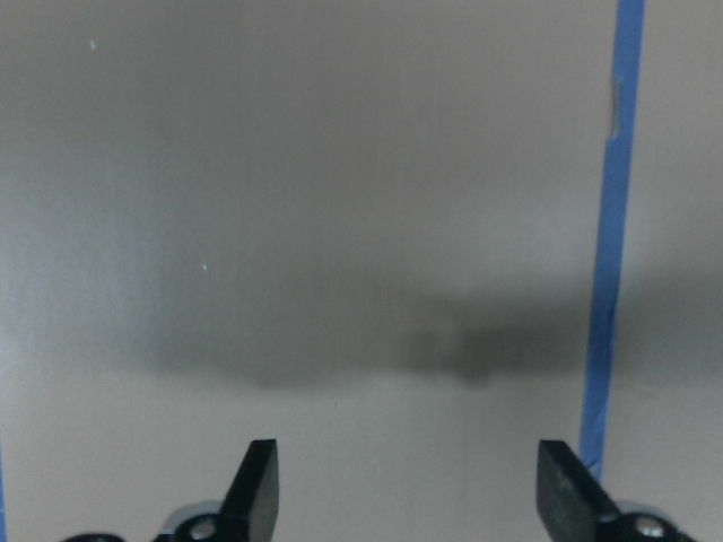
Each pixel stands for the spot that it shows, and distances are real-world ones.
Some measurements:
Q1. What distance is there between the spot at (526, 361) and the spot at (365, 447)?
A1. Measured in 3D, the distance from the spot at (526, 361) to the spot at (365, 447) is 7.3 centimetres.

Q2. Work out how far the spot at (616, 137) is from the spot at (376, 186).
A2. The straight-line distance between the spot at (616, 137) and the spot at (376, 186) is 9.2 centimetres.

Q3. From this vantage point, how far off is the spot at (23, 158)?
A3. The camera is separated from the spot at (23, 158) by 19.7 centimetres.

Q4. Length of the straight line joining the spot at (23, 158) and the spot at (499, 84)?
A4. The spot at (499, 84) lies at a distance from the spot at (23, 158) of about 18.1 centimetres.

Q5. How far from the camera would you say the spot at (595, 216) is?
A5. The depth at the spot at (595, 216) is 20.0 centimetres.

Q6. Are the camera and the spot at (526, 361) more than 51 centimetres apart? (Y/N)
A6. N

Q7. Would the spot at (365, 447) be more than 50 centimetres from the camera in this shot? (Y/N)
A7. N

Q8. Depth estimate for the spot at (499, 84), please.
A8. In camera coordinates, the spot at (499, 84) has a depth of 19.4 centimetres.

